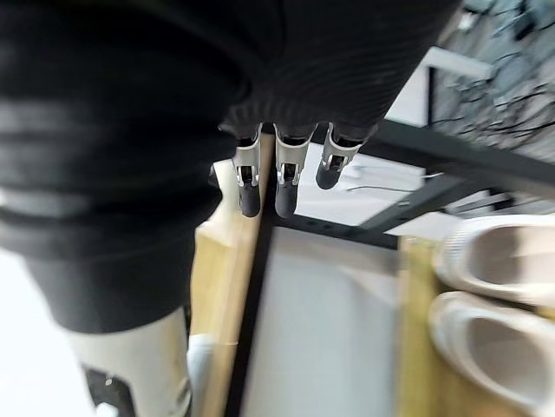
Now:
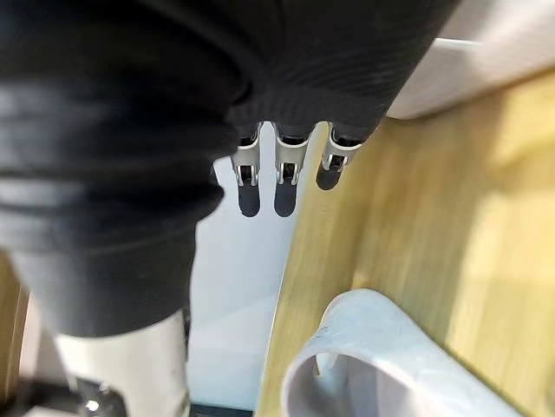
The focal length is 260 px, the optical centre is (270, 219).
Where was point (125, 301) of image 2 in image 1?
on the gripper
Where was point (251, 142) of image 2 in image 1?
on the gripper
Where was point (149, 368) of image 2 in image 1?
on the gripper
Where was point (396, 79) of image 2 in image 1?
on the gripper
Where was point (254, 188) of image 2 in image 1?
on the gripper
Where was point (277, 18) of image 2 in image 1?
on the gripper
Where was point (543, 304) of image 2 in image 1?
out of view
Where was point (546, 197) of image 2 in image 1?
out of view
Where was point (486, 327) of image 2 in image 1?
out of view
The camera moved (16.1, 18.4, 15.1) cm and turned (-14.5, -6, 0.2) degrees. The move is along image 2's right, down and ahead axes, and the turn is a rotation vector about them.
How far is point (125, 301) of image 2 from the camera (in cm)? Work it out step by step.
Match in image 1: it moves with the camera, so can't triangulate
Depth ≈ 5.2 cm
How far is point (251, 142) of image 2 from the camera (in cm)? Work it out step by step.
Match in image 1: it moves with the camera, so can't triangulate
Depth ≈ 11.9 cm
